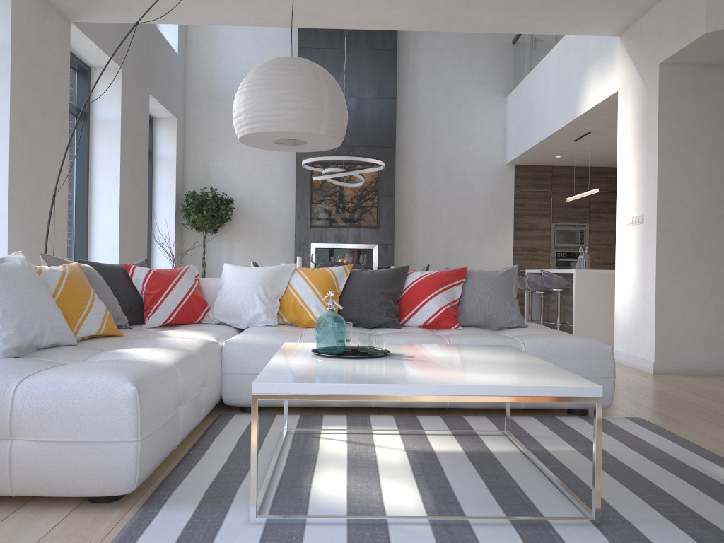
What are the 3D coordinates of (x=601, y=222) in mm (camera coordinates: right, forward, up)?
(3773, 9885, 775)

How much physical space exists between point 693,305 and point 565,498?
3.52 metres

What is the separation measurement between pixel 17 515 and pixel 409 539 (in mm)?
1248

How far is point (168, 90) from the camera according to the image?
8796mm

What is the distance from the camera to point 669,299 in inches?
199

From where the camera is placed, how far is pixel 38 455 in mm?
2012

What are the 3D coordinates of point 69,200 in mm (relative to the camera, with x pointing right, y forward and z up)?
(-3144, 6744, 764)

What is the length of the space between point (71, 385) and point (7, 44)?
3.71m

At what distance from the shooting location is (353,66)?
945 cm

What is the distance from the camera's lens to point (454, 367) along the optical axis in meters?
2.30

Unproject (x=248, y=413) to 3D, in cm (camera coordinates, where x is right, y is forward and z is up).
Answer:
(-63, 346, -78)

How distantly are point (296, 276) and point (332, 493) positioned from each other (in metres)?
2.10

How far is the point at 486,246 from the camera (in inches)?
387

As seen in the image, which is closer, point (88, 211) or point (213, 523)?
point (213, 523)

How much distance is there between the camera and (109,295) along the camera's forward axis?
3.55 m

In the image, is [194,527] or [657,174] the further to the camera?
[657,174]

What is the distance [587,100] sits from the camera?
6514 mm

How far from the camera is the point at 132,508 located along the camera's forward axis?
206 cm

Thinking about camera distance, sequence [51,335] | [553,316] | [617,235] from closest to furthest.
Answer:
[51,335] < [617,235] < [553,316]

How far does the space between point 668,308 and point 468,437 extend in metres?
2.89

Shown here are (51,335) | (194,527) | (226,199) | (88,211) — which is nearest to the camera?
(194,527)

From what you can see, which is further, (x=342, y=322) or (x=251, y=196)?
(x=251, y=196)

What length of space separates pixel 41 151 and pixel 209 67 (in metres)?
5.06
